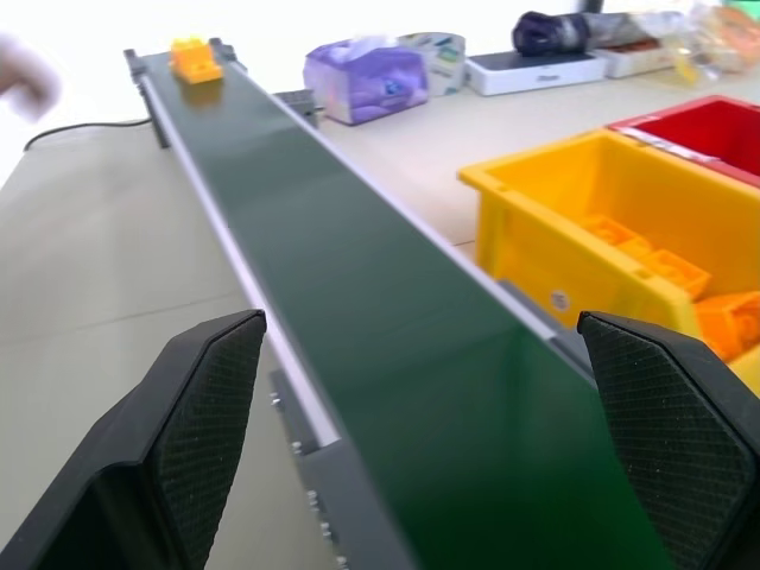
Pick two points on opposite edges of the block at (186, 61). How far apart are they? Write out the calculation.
Real size ~ 4.3 cm
Endpoints: (171, 64), (213, 57)
Size in the image = sqrt((213 - 171)**2 + (64 - 57)**2) = 43 px
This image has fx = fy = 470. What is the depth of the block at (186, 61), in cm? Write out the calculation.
Distance from the camera = focal length * real size / size in the image = 470 * 4.3 / 43 = 47.0 cm
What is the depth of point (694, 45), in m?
0.611
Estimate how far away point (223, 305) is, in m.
0.304
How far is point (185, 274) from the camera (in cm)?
33.3
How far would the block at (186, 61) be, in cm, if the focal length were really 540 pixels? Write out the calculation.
Distance from the camera = focal length * real size / size in the image = 540 * 4.3 / 43 = 54.0 cm
